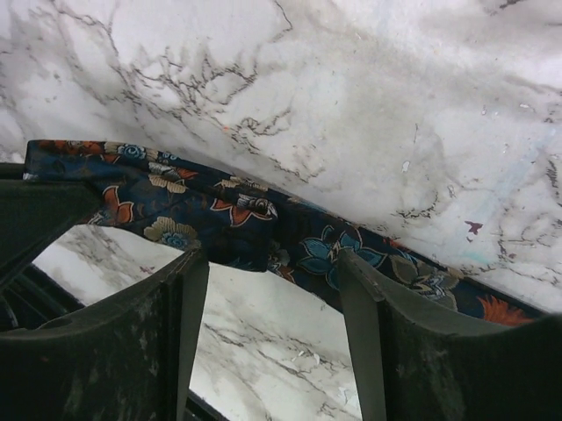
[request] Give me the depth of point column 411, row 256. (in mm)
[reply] About 154 mm.
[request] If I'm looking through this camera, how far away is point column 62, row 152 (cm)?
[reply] About 14.2 cm.
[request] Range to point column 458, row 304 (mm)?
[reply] About 145 mm.
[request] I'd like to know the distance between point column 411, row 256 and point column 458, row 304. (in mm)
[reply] About 27 mm.
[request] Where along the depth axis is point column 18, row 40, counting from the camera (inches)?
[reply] About 8.8 in.
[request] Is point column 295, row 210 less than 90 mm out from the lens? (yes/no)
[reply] No.
